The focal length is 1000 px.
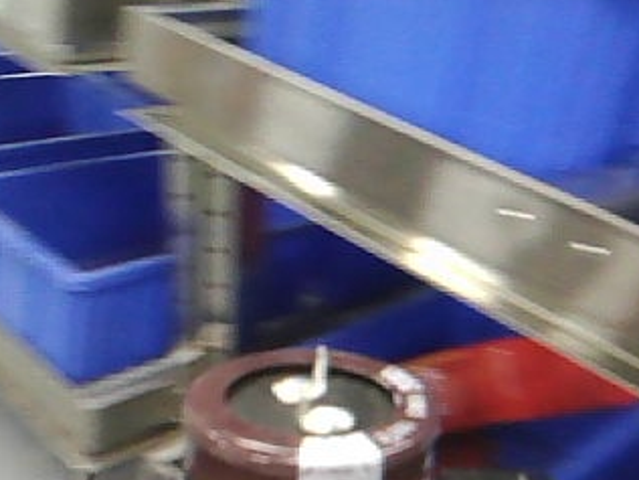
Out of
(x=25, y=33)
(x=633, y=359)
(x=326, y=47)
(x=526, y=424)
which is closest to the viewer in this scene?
(x=633, y=359)

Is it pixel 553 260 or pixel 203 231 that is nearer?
pixel 553 260

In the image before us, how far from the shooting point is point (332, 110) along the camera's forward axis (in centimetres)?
76.7

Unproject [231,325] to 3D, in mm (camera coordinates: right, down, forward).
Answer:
(-107, 103, 1199)

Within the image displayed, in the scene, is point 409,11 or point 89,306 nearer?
point 409,11

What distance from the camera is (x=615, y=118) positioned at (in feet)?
2.274

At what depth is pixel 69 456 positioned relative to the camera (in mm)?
1275

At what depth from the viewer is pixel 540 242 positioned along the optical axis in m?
0.664

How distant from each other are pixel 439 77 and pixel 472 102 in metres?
0.032

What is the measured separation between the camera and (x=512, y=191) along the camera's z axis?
66.6 cm

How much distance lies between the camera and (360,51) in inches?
31.27

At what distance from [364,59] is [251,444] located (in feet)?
2.319

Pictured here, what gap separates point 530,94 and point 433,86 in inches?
3.19

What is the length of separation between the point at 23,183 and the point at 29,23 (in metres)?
0.473

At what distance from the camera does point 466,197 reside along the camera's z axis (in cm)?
69.6

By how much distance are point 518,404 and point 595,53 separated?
2.132ft

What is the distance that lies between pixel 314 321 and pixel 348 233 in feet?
1.745

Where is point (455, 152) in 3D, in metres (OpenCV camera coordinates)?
(0.094, -0.060, 0.693)

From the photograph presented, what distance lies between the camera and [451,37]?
72.9 cm

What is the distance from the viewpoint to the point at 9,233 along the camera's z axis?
4.236 feet

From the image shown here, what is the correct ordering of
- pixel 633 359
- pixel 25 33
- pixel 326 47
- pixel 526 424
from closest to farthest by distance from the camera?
pixel 633 359 < pixel 326 47 < pixel 25 33 < pixel 526 424

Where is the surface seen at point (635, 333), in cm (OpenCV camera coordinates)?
(20.1, 6.0, 63.8)

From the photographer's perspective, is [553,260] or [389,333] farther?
[389,333]
